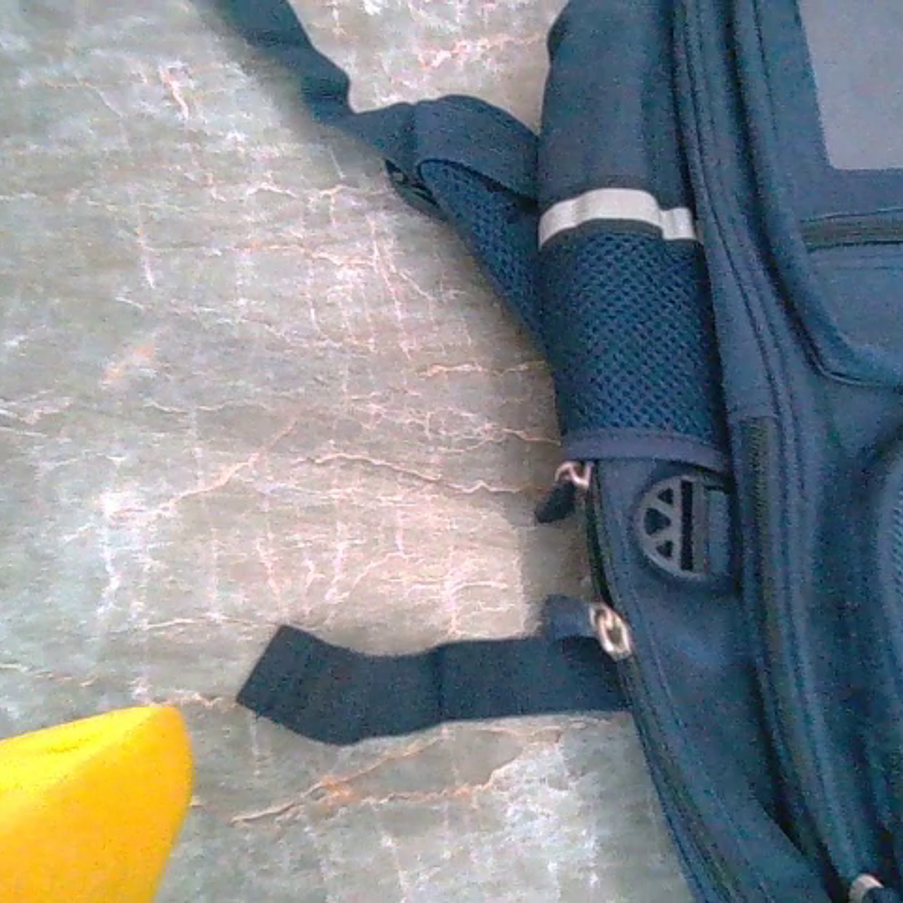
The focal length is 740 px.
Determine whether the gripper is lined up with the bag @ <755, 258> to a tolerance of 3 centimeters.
No

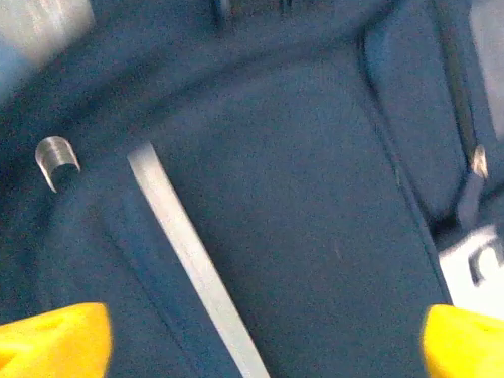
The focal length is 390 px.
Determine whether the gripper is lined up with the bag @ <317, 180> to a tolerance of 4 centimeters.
Yes

